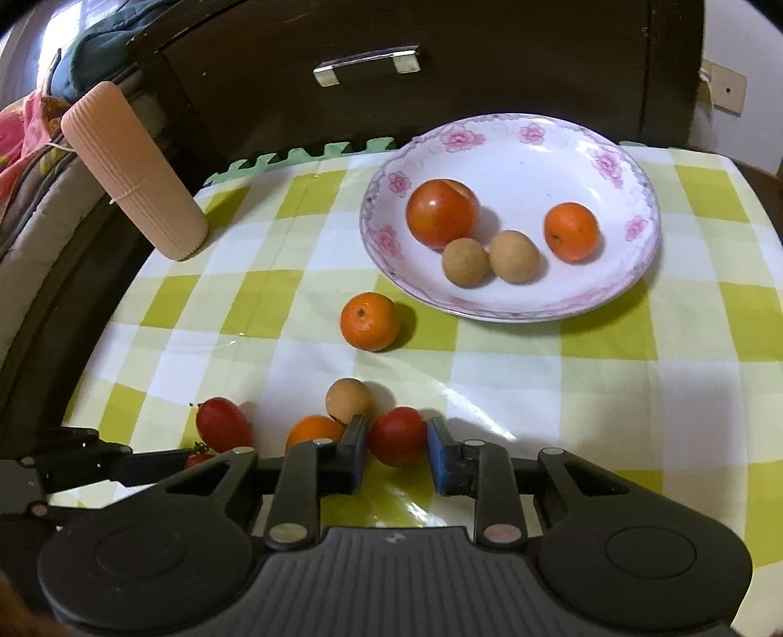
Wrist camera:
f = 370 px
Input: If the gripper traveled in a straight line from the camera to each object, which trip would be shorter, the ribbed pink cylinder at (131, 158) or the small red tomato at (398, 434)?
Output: the small red tomato
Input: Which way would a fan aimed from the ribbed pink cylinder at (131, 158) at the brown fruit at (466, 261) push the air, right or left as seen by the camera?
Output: right
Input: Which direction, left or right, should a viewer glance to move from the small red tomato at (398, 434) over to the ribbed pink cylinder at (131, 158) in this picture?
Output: left
